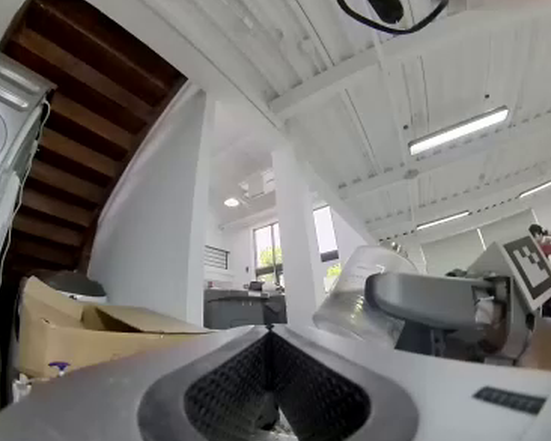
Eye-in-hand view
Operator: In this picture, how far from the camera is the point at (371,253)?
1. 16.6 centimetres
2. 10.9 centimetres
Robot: 1. 16.6 centimetres
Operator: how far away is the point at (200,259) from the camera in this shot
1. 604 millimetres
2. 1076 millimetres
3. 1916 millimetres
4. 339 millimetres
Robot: 2. 1076 millimetres
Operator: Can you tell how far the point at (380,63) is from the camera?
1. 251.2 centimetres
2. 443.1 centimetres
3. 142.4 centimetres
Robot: 3. 142.4 centimetres
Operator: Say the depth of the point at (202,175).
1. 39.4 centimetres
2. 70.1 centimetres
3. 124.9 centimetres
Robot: 3. 124.9 centimetres
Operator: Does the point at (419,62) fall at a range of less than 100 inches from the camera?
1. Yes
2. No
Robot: 1. Yes
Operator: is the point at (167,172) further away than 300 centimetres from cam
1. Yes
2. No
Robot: 2. No
